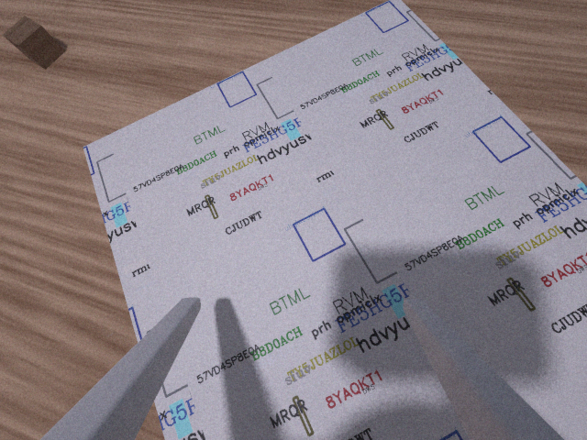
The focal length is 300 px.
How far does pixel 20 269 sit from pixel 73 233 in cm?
3.1

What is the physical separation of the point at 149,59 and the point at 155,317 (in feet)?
0.526

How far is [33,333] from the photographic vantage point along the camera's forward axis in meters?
0.141

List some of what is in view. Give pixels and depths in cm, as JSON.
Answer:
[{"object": "block", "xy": [34, 42], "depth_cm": 18.8}]

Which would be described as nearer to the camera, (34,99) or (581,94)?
(581,94)

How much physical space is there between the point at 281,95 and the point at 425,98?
0.078 m

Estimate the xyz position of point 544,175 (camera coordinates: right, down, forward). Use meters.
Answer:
(0.116, -0.020, 0.138)

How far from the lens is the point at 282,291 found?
0.134 m

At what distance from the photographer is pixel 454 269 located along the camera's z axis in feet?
0.424

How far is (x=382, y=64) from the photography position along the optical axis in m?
0.170

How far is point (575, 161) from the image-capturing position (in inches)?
5.48

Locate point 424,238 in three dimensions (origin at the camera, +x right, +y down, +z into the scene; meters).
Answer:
(0.059, 0.008, 0.135)

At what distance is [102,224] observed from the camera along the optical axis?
15.6 centimetres

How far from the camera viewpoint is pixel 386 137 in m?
0.154

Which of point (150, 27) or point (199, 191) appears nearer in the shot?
point (199, 191)

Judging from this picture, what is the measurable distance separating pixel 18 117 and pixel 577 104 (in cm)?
31.5

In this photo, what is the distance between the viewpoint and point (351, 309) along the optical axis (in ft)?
0.422

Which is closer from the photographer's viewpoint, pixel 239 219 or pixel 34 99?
pixel 239 219
